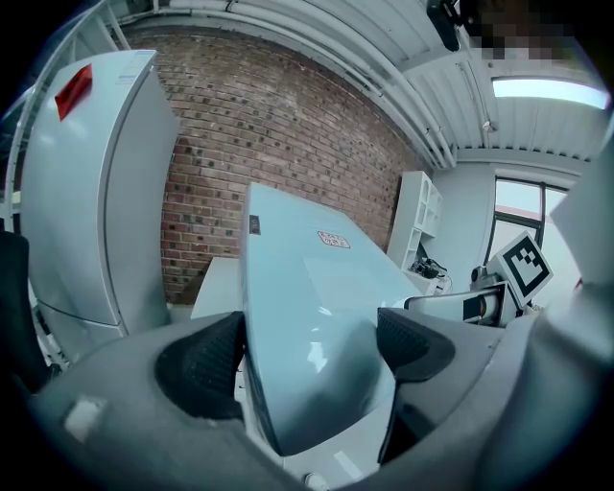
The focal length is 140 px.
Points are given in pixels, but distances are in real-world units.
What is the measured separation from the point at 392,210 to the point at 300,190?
4.052 feet

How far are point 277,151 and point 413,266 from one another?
181.1cm

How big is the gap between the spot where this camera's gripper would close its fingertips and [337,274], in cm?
3.2

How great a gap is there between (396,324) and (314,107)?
135.5 cm

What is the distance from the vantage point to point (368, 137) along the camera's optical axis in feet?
3.88

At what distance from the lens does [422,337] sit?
0.156ft

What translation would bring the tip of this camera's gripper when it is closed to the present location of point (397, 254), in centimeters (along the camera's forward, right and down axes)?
(137.2, 100.5, 8.7)

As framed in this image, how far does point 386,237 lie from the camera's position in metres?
1.64

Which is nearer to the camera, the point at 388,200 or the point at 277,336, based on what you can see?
the point at 277,336

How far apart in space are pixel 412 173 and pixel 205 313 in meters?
2.10

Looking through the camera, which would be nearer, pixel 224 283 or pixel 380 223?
pixel 224 283

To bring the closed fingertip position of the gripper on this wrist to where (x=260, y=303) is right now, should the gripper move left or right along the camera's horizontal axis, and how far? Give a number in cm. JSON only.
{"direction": "left", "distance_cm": 3.5}

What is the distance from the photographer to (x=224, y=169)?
74.8 cm

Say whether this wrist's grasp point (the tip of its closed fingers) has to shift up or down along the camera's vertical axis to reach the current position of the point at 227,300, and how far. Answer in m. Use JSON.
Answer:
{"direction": "down", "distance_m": 0.166}

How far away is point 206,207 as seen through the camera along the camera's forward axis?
0.76 m

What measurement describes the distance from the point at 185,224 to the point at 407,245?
1.94 meters

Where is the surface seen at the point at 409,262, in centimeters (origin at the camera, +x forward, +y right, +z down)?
(150.1, 119.5, 23.8)

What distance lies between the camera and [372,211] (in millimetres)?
1417

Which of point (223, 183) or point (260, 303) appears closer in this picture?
point (260, 303)

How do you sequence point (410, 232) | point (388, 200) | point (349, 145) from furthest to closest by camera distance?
point (388, 200)
point (410, 232)
point (349, 145)

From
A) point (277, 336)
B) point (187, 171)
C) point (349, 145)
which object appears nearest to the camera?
point (277, 336)

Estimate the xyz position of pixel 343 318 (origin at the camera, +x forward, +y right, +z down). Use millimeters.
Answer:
(92, 25, 53)

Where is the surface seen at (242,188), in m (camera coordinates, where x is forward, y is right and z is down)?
(0.827, -0.408, -0.335)

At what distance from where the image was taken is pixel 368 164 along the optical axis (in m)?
1.25

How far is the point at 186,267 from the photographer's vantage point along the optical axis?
76.5 cm

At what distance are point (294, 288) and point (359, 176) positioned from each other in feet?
4.55

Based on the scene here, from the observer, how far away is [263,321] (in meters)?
0.07
